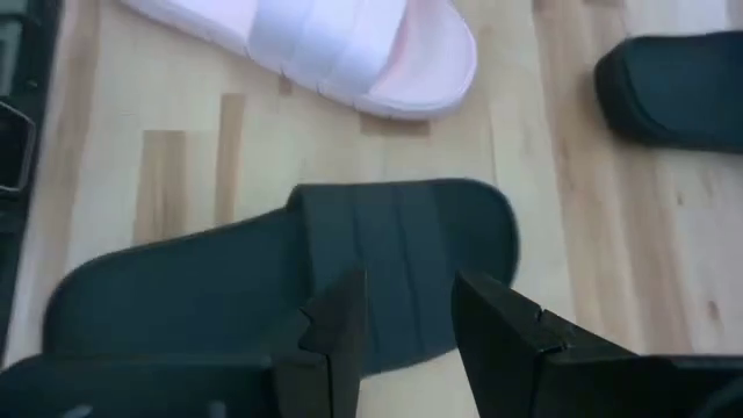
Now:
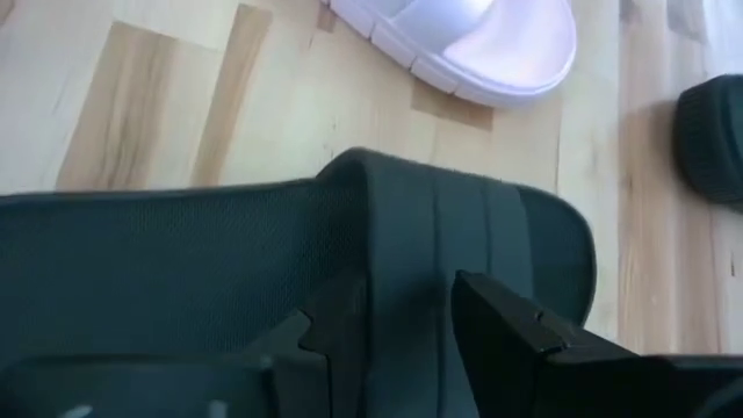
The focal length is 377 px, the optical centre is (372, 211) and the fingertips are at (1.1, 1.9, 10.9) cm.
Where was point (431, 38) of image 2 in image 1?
[357, 85]
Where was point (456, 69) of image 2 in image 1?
[384, 102]
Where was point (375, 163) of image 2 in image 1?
[308, 194]
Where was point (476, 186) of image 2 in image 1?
[388, 191]
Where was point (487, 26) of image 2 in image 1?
[403, 58]
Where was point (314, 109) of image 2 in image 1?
[288, 154]
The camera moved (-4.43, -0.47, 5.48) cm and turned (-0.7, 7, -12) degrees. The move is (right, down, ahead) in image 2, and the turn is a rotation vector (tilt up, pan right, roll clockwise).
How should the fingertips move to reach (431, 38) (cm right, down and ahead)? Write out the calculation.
Same point in image 1: (357, 85)
Lens distortion: small
With the camera's turn undone = (357, 85) rotated by (0.7, -7, 12) degrees = (338, 74)
Parallax in x = 338 − 431 = -93 px
Pixels from centre = 338 − 372 = -34 px
Depth = (focal length × move right − pixels from centre × move ahead) / parallax = (377 × (-4.43) − (-34) × 5.48) / (-93) = (-1670.11 − (-186.32)) / (-93) = -1483.79 / (-93) = 16.0 cm
Right of the camera = (x − centre x) × depth / focal length = (431 − 372) × 16.0 / 377 = 2.5 cm
Down from the camera = (y − centre y) × depth / focal length = (38 − 211) × 16.0 / 377 = -7.3 cm
Offset = (right, down, depth) − fingertips = (2.5, -7.3, 16.0) − (1.1, 1.9, 10.9) = (1.4, -9.2, 5.1) cm
If I closed now, would that point be between the fingertips? no
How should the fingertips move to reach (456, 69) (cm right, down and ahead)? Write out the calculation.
Same point in image 1: (384, 102)
Lens distortion: small
With the camera's turn undone = (384, 102) rotated by (0.7, -7, 12) degrees = (361, 97)
Parallax in x = 361 − 456 = -95 px
Pixels from centre = 361 − 372 = -11 px
Depth = (focal length × move right − pixels from centre × move ahead) / parallax = (377 × (-4.43) − (-11) × 5.48) / (-95) = (-1670.11 − (-60.28)) / (-95) = -1609.83 / (-95) = 16.9 cm
Right of the camera = (x − centre x) × depth / focal length = (456 − 372) × 16.9 / 377 = 3.8 cm
Down from the camera = (y − centre y) × depth / focal length = (69 − 211) × 16.9 / 377 = -6.4 cm
Offset = (right, down, depth) − fingertips = (3.8, -6.4, 16.9) − (1.1, 1.9, 10.9) = (2.7, -8.3, 6.0) cm
If I closed now, would that point be between the fingertips? no
